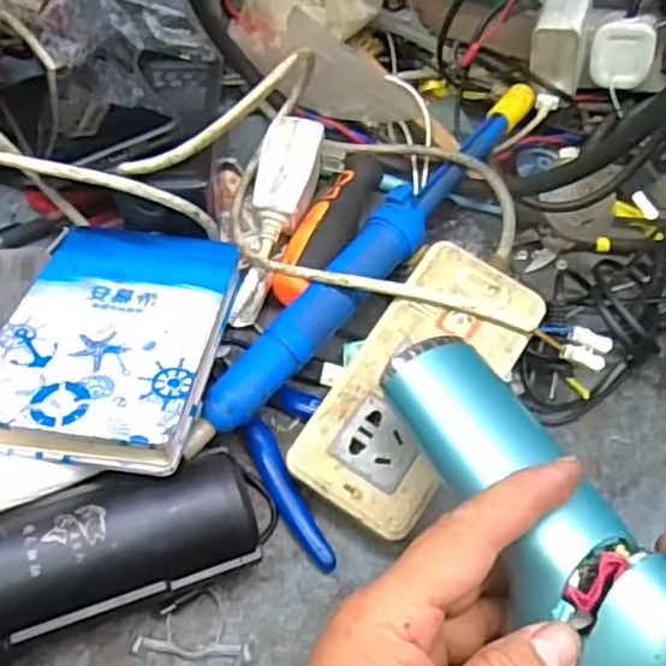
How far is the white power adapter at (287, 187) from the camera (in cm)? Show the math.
Opposite edges: (293, 116), (267, 257)
Actual span ≈ 8.6 cm
Span in pixels = √((293 - 267)² + (257 - 116)²) = 143 px
Focal length ≈ 710 px
Distance from the camera = focal length × actual span / span in pixels = 710 × 8.6 / 143 = 42.7 cm
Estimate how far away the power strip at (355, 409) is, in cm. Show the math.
Opposite edges: (499, 270), (339, 509)
Actual span ≈ 14.3 cm
Span in pixels = √((499 - 339)² + (509 - 270)²) = 288 px
Distance from the camera = focal length × actual span / span in pixels = 710 × 14.3 / 288 = 35.3 cm
